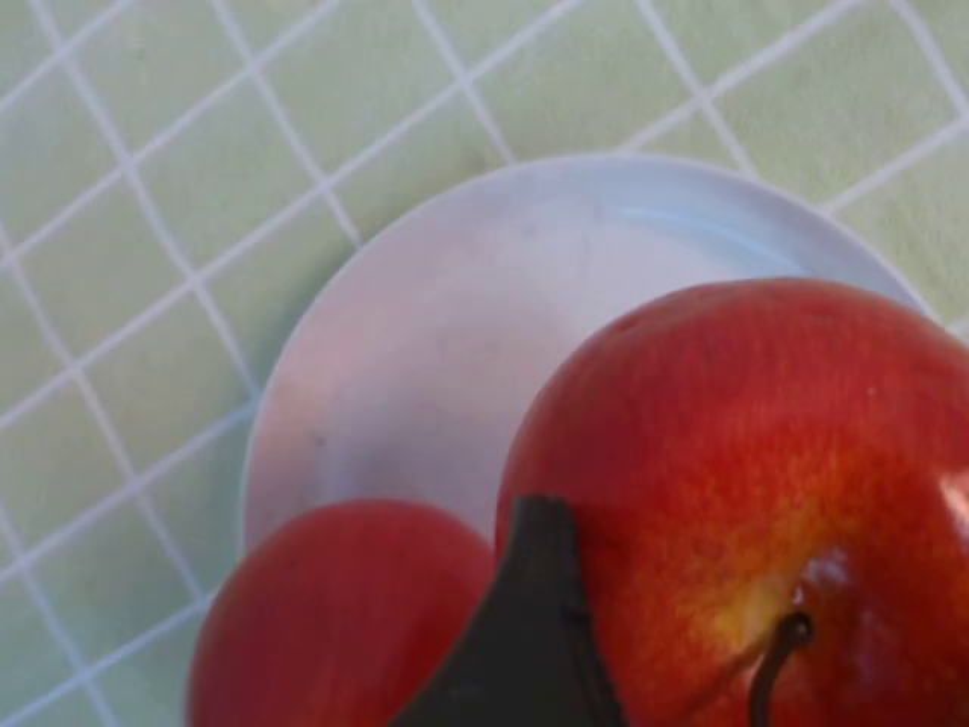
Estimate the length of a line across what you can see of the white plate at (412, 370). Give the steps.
True span ~ 16.5 cm
Edge pixels: (247, 473), (797, 202)
Apparent span = sqrt((797 - 247)**2 + (473 - 202)**2) = 613 px
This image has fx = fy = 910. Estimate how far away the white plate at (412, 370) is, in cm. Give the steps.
Distance from the camera = focal length * true span / apparent span = 910 * 16.5 / 613 = 24.5 cm
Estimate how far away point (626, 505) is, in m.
0.112
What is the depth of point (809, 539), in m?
0.112
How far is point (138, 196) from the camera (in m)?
0.275
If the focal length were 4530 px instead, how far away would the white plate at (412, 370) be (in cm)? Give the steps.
Distance from the camera = focal length * true span / apparent span = 4530 * 16.5 / 613 = 121.9 cm
